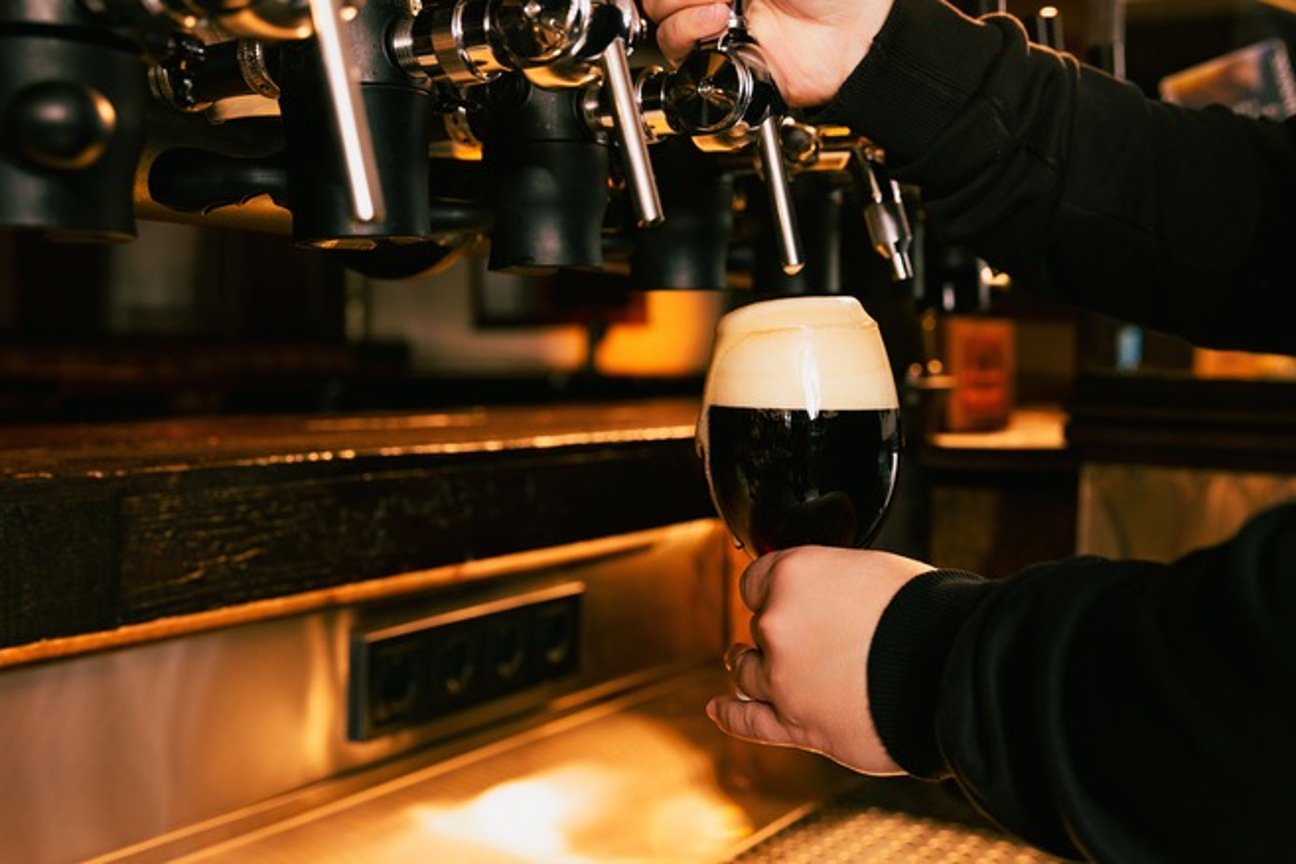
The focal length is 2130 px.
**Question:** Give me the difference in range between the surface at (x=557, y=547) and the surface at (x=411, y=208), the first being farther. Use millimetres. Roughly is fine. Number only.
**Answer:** 595

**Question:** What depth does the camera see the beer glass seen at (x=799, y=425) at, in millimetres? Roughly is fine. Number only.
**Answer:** 1019

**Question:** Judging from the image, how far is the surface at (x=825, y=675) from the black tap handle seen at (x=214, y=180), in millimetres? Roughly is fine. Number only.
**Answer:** 347

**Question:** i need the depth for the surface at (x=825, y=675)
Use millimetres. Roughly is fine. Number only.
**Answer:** 955

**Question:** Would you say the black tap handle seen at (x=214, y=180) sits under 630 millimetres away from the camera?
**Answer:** No

